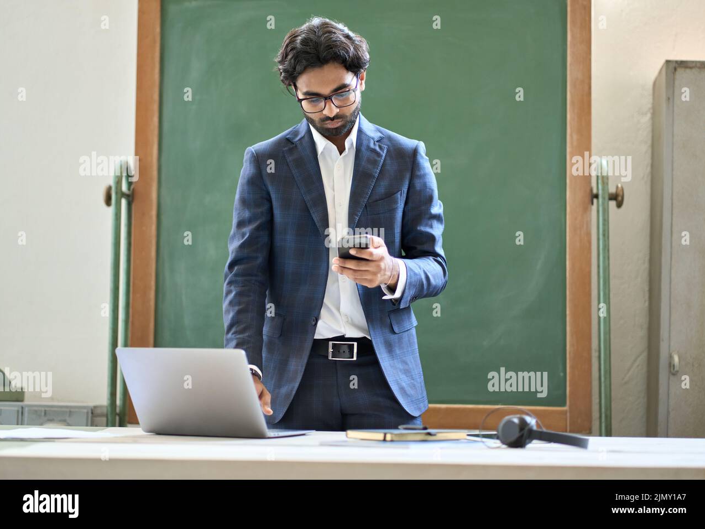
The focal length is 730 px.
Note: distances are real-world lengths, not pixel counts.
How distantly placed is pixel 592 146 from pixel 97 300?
2117 millimetres

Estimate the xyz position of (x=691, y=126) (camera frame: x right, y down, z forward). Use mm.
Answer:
(1235, -501, 2663)

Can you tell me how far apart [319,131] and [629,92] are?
1.56 meters

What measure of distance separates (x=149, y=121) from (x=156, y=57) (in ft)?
0.84

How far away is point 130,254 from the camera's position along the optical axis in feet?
9.36

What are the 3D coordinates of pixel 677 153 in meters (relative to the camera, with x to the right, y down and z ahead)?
(1.18, -0.40, 2.67)

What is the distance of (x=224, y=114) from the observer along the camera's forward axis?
2.91 metres

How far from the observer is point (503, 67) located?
9.25 ft

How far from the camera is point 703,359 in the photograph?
261 centimetres

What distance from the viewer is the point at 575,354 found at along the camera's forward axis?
8.84ft

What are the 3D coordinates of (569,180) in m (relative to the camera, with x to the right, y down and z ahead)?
(0.81, -0.31, 2.73)

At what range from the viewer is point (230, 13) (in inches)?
115

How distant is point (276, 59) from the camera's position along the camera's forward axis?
1.88 meters

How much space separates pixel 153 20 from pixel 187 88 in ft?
0.97

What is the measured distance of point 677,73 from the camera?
2675 mm

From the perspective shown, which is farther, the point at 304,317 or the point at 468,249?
the point at 468,249

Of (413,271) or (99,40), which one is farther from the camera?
(99,40)

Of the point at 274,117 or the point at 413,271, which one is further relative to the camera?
the point at 274,117

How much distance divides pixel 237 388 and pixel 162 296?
70.3 inches

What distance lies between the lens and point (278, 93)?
9.49 feet

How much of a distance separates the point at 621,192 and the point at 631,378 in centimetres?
74
